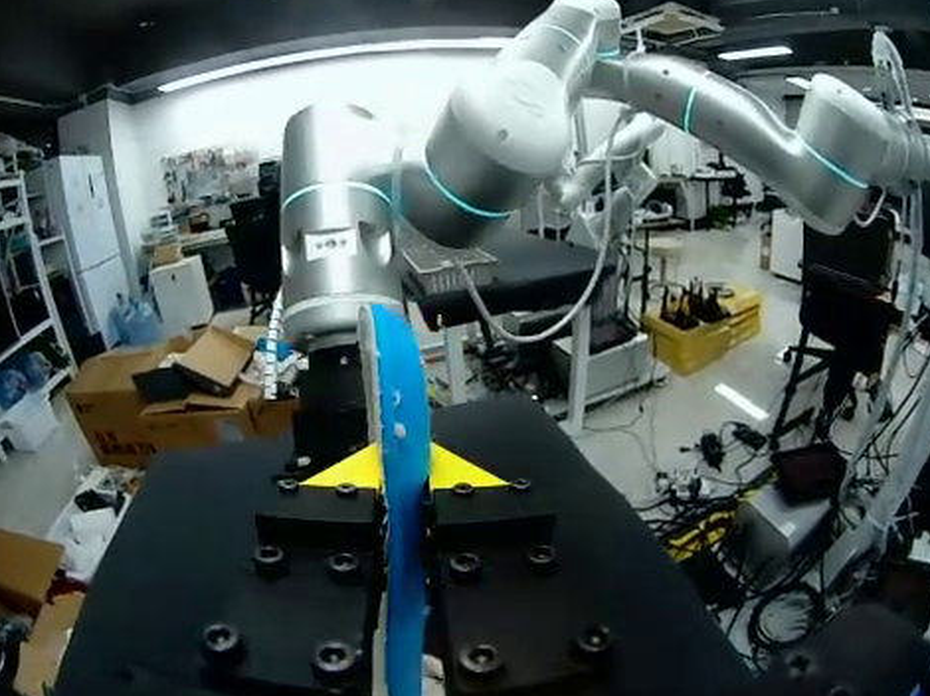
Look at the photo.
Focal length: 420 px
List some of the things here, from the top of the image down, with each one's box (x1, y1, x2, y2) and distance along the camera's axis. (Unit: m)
1. white refrigerator: [42, 156, 129, 348], 2.891 m
2. black office chair: [720, 176, 754, 225], 5.038 m
3. black office chair: [226, 192, 283, 322], 3.207 m
4. cardboard box: [150, 243, 182, 267], 3.660 m
5. white cabinet: [150, 257, 214, 336], 3.459 m
6. yellow plastic crate: [643, 287, 762, 376], 1.811 m
7. cardboard box: [174, 326, 255, 397], 1.358 m
8. cardboard box: [67, 332, 259, 469], 1.340 m
9. cardboard box: [249, 399, 299, 439], 1.267 m

